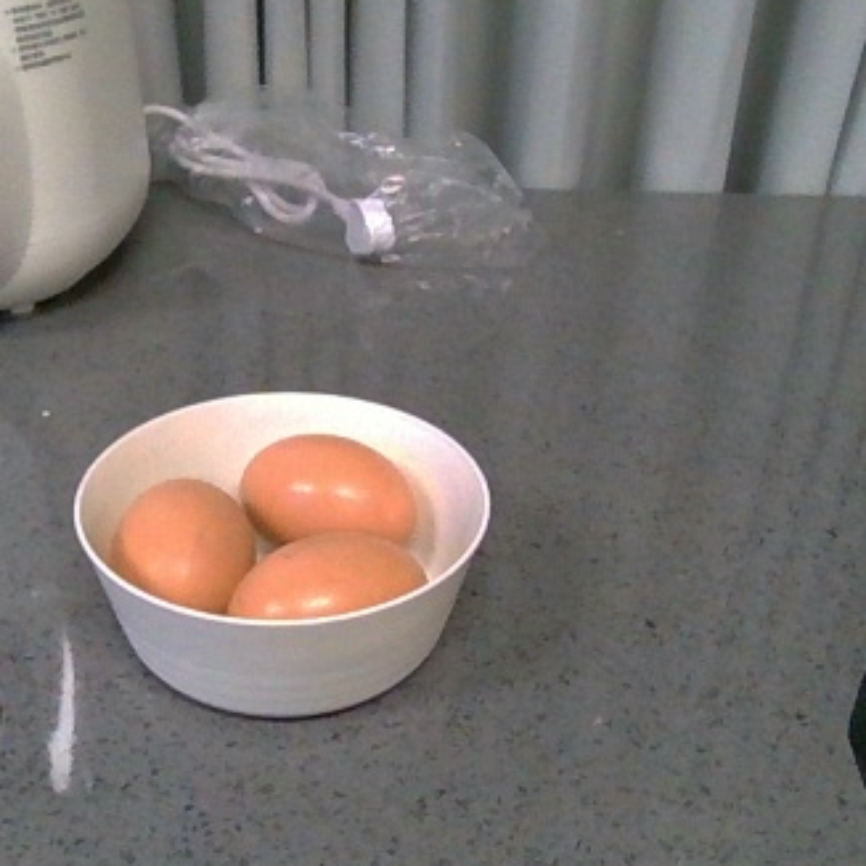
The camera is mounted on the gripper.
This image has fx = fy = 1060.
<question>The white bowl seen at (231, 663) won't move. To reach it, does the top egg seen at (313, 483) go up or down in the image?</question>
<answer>Down</answer>
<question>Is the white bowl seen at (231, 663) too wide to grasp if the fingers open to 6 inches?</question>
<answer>No</answer>
